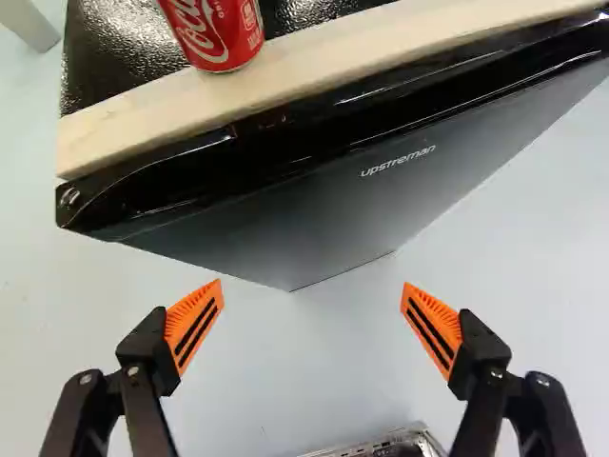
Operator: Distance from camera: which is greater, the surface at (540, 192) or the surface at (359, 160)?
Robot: The surface at (540, 192).
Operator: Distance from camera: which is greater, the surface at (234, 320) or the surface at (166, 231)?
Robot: The surface at (234, 320).
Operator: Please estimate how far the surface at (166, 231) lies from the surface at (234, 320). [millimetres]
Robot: 787 millimeters.
